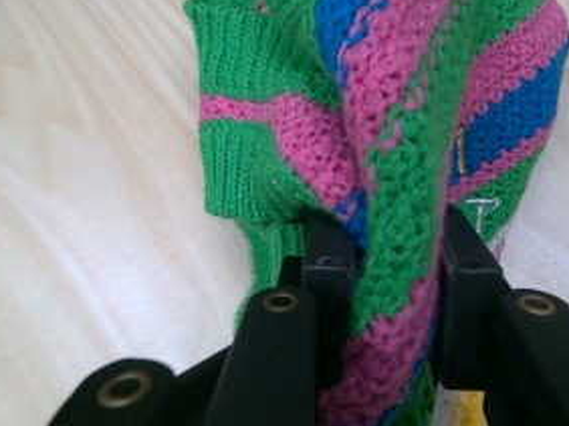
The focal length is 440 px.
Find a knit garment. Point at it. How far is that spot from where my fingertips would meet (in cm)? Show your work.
Where the fingertips would meet: at (373, 225), depth ≈ 11.2 cm
Knit garment: at (382, 63), depth ≈ 7.2 cm
Ahead = object depth − fingertip depth = 7.2 − 11.2 = -4.0 cm
Right of the fingertips ≈ -0.2 cm
Down from the fingertips ≈ -2.9 cm
Straight-line distance = √(ahead² + right² + down²) = √((-4.0)² + (-0.2)² + (-2.9)²) = 4.9 cm
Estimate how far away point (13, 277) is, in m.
0.153
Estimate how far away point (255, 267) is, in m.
0.139
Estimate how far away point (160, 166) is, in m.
0.159
